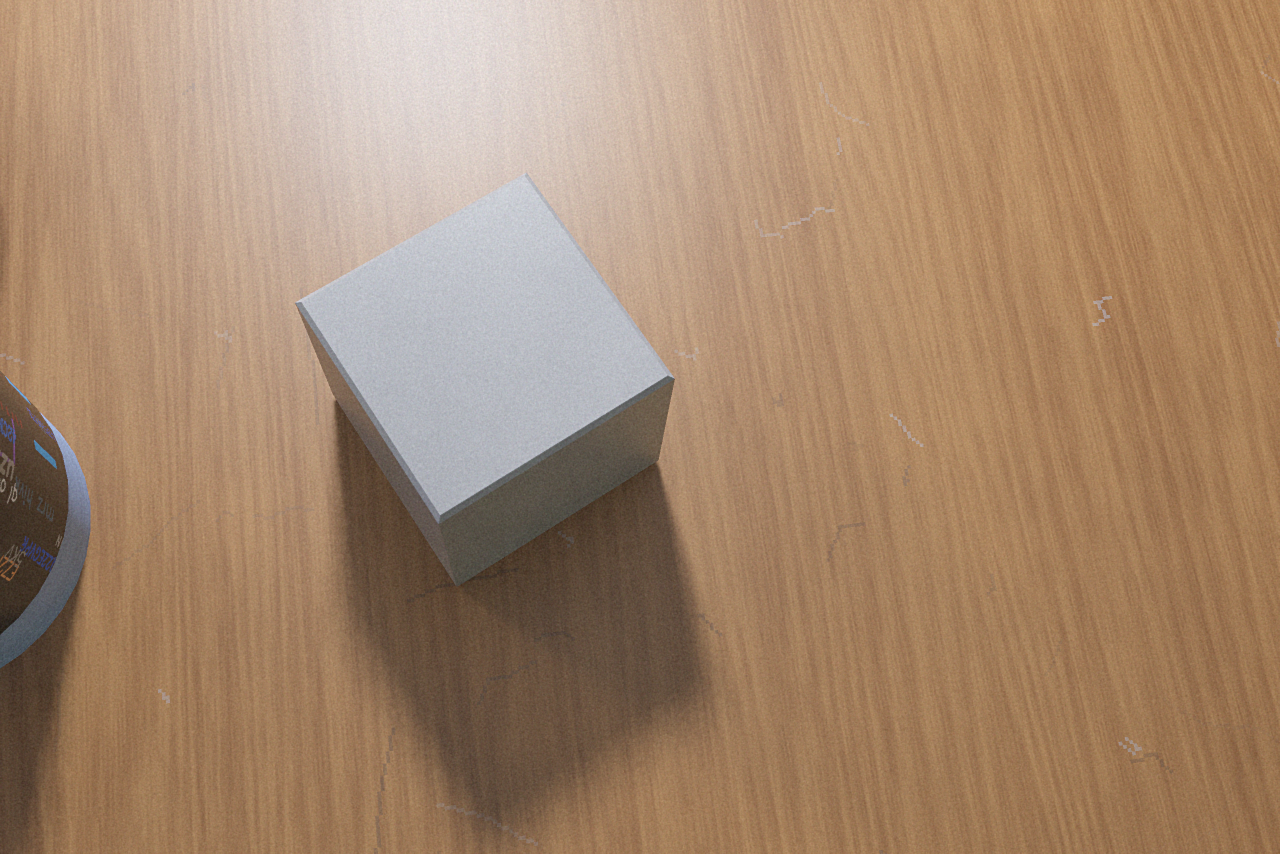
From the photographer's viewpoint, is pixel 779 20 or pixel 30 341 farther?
pixel 779 20

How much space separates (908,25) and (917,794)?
181 mm

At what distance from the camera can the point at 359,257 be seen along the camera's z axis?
0.331 meters

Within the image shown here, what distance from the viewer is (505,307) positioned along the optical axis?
0.274 m

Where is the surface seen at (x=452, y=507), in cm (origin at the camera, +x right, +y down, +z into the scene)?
(-3.3, 1.4, 26.1)

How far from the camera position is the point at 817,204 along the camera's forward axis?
341 mm

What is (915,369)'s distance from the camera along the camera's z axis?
1.079 feet

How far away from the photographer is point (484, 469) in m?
0.264

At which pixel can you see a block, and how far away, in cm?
(491, 375), 27.0 cm

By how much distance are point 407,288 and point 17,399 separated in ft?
0.250

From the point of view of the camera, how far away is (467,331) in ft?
0.893

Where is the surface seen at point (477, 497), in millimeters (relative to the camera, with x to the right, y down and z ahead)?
(-29, 12, 263)

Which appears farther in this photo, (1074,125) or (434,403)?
(1074,125)

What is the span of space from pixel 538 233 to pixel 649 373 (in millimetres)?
35

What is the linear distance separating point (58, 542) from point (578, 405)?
0.108m

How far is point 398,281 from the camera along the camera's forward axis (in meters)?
0.275

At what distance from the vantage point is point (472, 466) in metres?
0.264

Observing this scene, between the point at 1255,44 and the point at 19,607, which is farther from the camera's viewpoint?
the point at 1255,44
